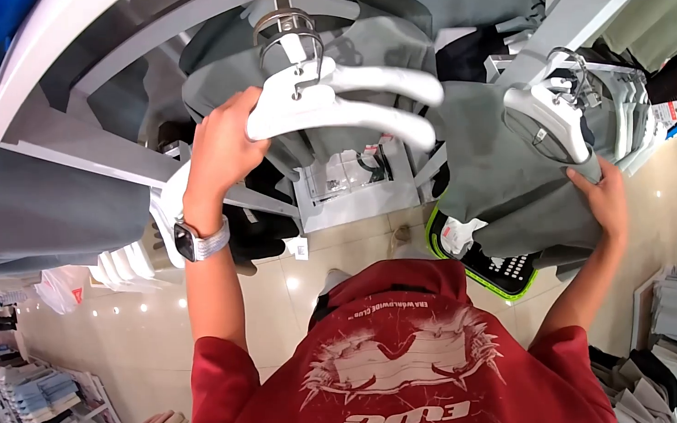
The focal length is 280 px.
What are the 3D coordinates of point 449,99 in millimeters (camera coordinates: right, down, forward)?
(200, -206, 455)

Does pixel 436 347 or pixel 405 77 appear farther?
pixel 405 77

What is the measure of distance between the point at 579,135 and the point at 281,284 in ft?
4.598

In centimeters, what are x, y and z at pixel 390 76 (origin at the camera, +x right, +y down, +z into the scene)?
(6.7, -18.3, 34.2)

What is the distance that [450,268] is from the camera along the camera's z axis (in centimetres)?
51.9

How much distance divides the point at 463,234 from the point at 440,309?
0.962m

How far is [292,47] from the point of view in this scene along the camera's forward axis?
17.1 cm

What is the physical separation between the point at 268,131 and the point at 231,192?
1.280 metres

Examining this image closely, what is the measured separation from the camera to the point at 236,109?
0.263 m

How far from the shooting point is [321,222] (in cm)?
140.4

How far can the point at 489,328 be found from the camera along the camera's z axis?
0.868 ft

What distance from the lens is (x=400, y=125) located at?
375 millimetres

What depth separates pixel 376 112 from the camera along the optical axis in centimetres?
34.2

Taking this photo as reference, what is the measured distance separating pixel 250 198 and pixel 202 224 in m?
1.205

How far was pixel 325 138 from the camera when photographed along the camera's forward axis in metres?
0.859

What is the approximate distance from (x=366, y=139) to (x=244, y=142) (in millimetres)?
754

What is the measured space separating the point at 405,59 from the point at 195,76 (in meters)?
0.370

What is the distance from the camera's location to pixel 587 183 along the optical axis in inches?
10.74

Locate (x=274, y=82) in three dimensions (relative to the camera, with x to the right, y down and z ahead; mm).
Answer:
(-66, -131, 259)
